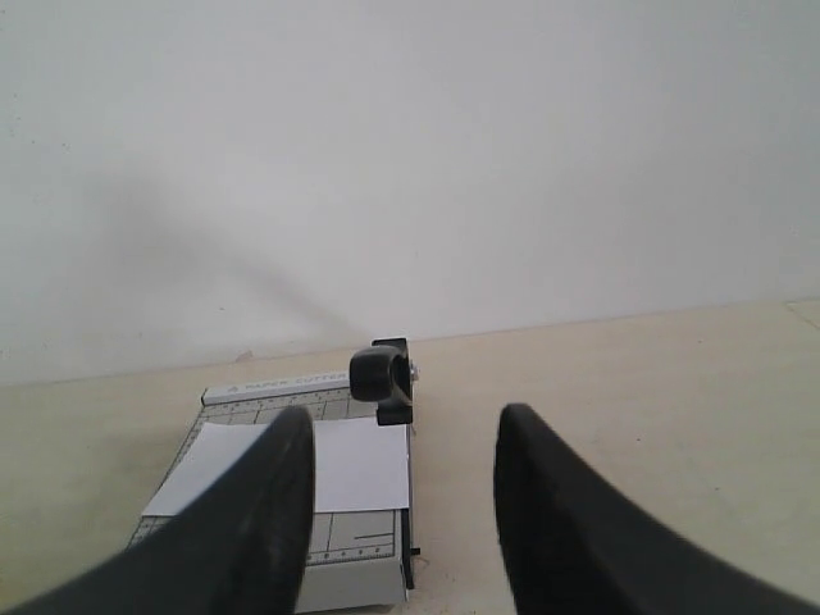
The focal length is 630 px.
[request] pointing at the grey gridded cutter board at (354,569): required horizontal and vertical move
[1] right 1.1 inches, up 8.4 inches
[2] left 1.1 inches, up 8.4 inches
[3] left 1.1 inches, down 8.4 inches
[4] right 1.1 inches, down 8.4 inches
[reply] 3
[request] pointing at the paper at (360,454): required horizontal and vertical move
[1] right 1.2 inches, down 8.4 inches
[2] right 1.2 inches, up 8.4 inches
[3] left 1.2 inches, up 8.4 inches
[4] left 1.2 inches, down 8.4 inches
[reply] 4
